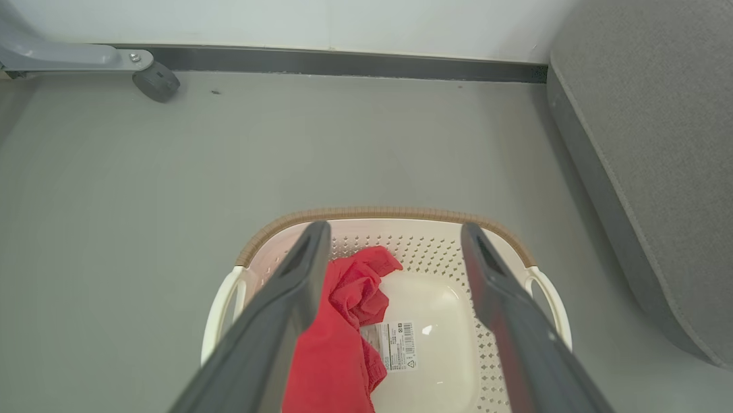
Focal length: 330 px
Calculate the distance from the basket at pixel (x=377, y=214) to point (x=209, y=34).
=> 46.9 cm.
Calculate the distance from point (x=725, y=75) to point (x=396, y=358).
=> 51.5 cm.
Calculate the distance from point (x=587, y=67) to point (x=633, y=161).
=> 17.9 cm.
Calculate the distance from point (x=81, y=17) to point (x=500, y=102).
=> 75.5 cm.
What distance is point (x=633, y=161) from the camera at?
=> 42.5 cm.
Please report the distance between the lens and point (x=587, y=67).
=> 50.0 cm.
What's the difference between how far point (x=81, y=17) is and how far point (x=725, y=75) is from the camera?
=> 21.4 cm.
